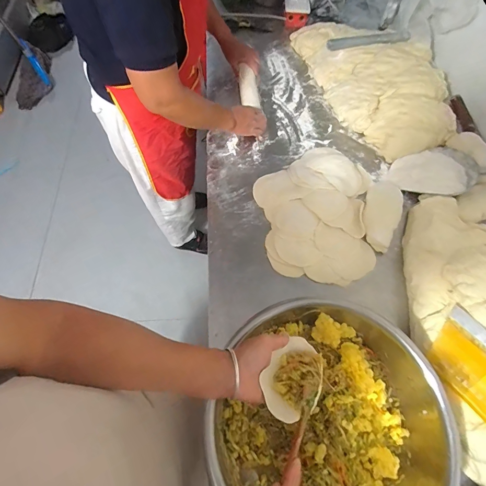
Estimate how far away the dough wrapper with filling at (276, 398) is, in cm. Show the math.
Endpoints: (299, 336), (276, 418)
Real size ~ 12.1 cm
Apparent size = sqrt((299 - 276)**2 + (418 - 336)**2) = 85 px
Focal length ~ 320 px
Depth = focal length * real size / apparent size = 320 * 12.1 / 85 = 45.6 cm
